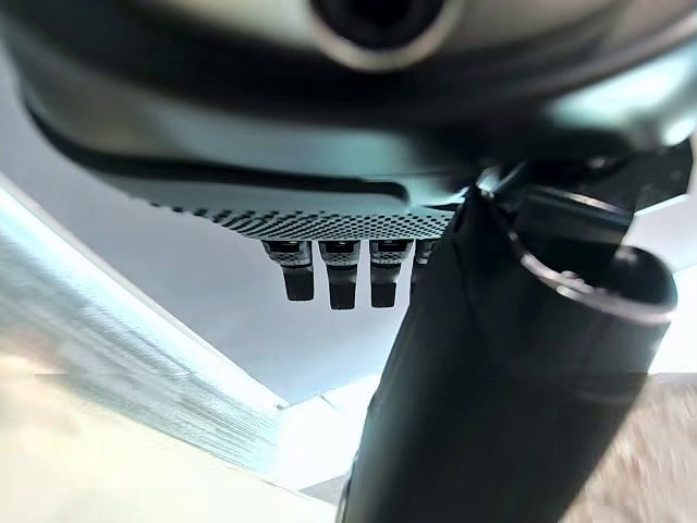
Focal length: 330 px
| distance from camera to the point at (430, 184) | 0.06 meters |
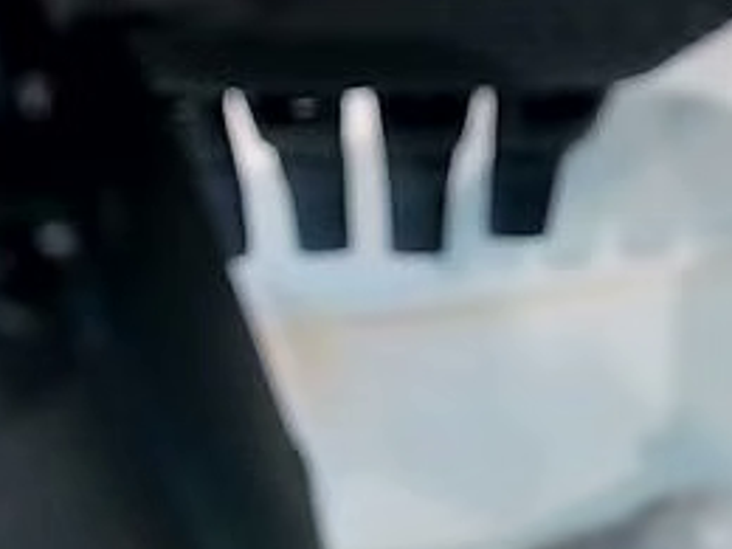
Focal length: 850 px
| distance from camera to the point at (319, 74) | 0.08 meters |
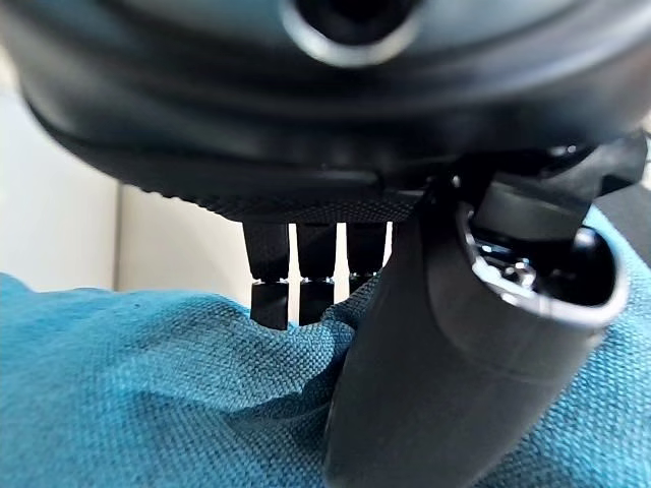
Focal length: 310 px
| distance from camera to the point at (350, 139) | 0.06 meters |
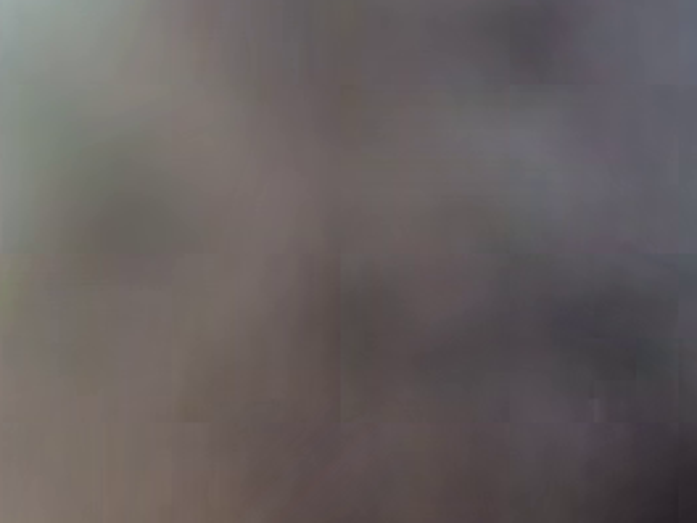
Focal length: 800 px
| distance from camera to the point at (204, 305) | 0.04 meters |
